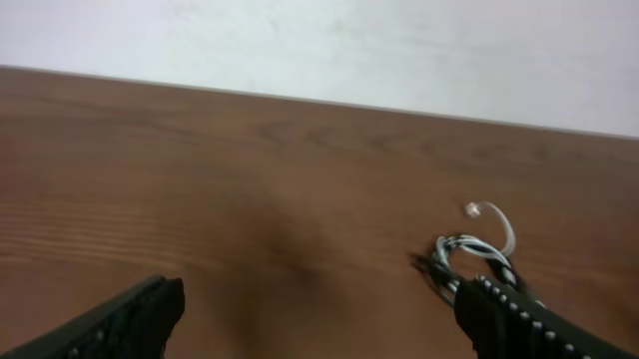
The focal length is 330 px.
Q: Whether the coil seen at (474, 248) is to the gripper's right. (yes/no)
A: Yes
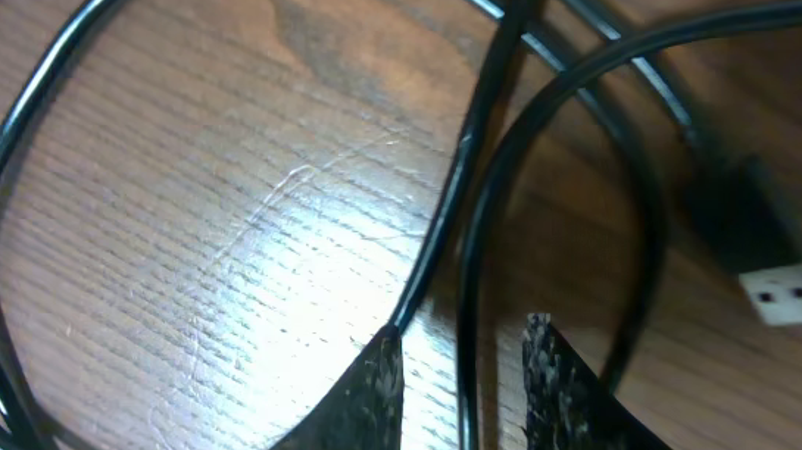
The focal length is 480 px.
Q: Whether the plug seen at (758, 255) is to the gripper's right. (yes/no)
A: Yes
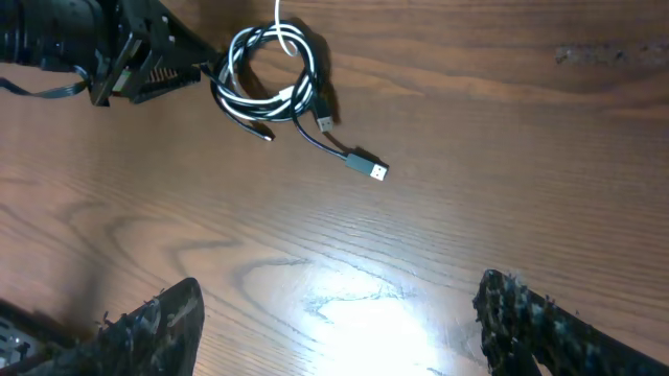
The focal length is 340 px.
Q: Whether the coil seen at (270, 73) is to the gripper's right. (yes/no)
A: No
